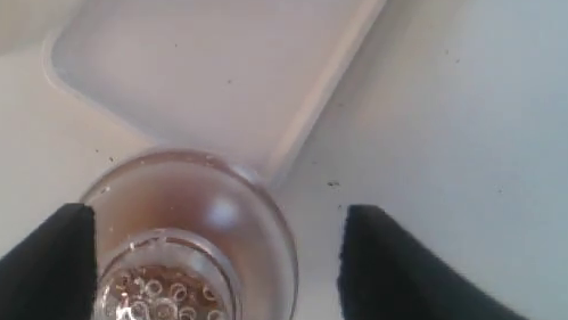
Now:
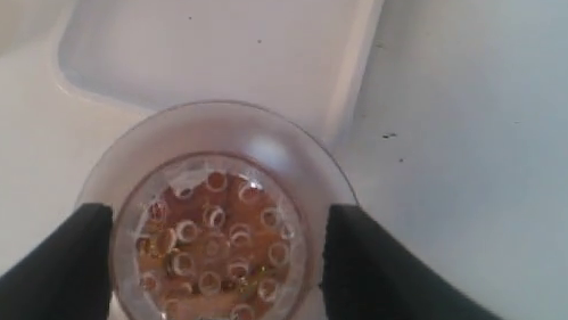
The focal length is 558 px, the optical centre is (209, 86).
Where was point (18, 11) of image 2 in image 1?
[26, 13]
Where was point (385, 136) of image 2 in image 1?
[330, 183]
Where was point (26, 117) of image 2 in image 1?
[15, 109]
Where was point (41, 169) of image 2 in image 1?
[20, 159]
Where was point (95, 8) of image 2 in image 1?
[95, 22]
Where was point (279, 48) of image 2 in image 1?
[252, 89]
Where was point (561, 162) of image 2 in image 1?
[471, 232]
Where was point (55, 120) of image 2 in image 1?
[41, 116]
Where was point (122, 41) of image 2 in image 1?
[114, 56]
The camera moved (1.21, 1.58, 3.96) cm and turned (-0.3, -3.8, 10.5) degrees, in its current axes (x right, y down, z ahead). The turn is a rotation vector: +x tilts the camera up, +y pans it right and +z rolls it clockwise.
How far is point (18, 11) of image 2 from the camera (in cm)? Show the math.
In image 1: (26, 13)
Lens distortion: small
Without the rotation = (26, 13) rotated by (0.3, 3.8, -10.5) degrees = (56, 42)
Parallax in x = 56 - 18 = 38 px
Pixels from centre = 56 - 209 = -153 px
Depth = (focal length × move right - pixels from centre × move ahead) / parallax = (558 × 1.21 - (-153) × 3.96) / 38 = (675.18 - (-605.88)) / 38 = 1281.06 / 38 = 33.7 cm
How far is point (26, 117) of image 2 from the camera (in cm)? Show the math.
In image 1: (15, 109)
Lens distortion: small
Without the rotation = (15, 109) rotated by (0.3, 3.8, -10.5) degrees = (62, 137)
Parallax in x = 62 - 26 = 36 px
Pixels from centre = 62 - 209 = -147 px
Depth = (focal length × move right - pixels from centre × move ahead) / parallax = (558 × 1.21 - (-147) × 3.96) / 36 = (675.18 - (-582.12)) / 36 = 1257.3 / 36 = 34.9 cm
